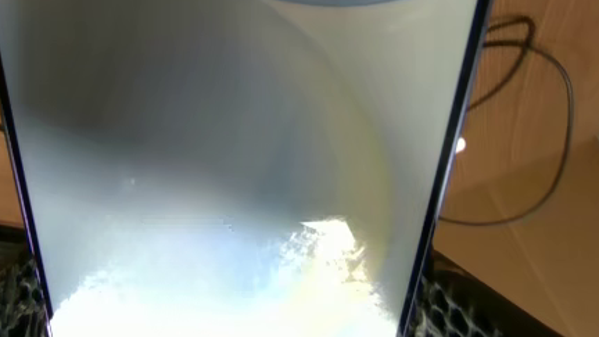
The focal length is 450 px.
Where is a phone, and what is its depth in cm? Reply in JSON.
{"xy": [236, 4], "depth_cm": 6.2}
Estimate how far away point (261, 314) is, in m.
0.086
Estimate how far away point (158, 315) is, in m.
0.087
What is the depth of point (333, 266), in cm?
8.1
